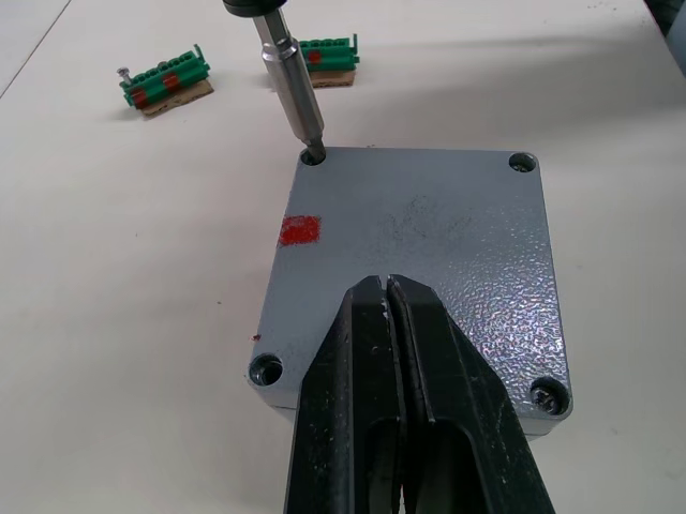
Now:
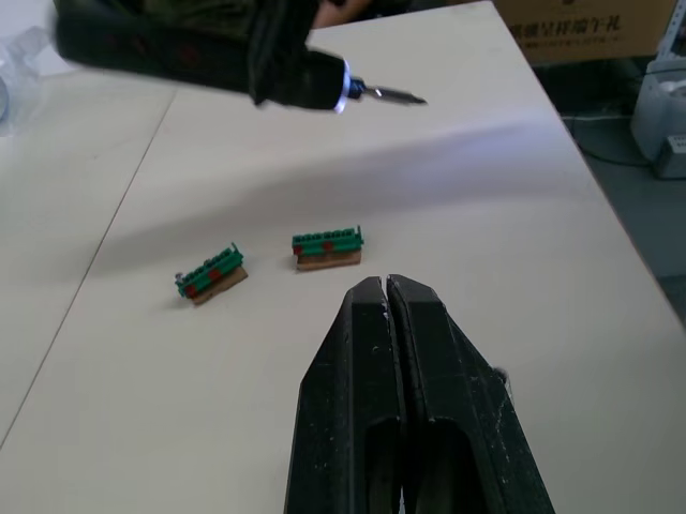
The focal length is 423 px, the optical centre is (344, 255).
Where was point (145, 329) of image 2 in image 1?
[82, 140]
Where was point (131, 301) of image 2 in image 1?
[68, 110]
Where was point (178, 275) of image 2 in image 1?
[124, 72]
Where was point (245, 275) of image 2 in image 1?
[211, 90]
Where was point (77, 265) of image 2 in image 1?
[6, 70]
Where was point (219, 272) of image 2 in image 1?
[176, 79]
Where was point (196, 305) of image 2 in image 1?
[147, 117]
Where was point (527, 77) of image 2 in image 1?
out of view
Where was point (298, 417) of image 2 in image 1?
on the gripper
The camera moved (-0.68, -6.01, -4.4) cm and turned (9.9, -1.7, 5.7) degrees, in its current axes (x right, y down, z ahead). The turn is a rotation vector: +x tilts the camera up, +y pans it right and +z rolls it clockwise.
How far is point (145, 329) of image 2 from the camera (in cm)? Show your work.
Match in image 1: (82, 140)
Lens distortion: small
Without the rotation = (82, 140) rotated by (-9.9, 1.7, -5.7) degrees = (99, 241)
Shift in y = 241 - 329 = -88 px
Pixels from centre = 241 - 255 = -14 px
Depth = (focal length * move down - pixels from centre * move ahead) / shift = (423 * (-6.01) - (-14) * (-4.4)) / (-88) = (-2542.23 - 61.6) / (-88) = -2603.83 / (-88) = 29.6 cm
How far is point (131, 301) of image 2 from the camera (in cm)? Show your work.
Match in image 1: (68, 110)
Lens distortion: small
Without the rotation = (68, 110) rotated by (-9.9, 1.7, -5.7) degrees = (86, 215)
Shift in y = 215 - 301 = -86 px
Pixels from centre = 215 - 255 = -40 px
Depth = (focal length * move down - pixels from centre * move ahead) / shift = (423 * (-6.01) - (-40) * (-4.4)) / (-86) = (-2542.23 - 176) / (-86) = -2718.23 / (-86) = 31.6 cm
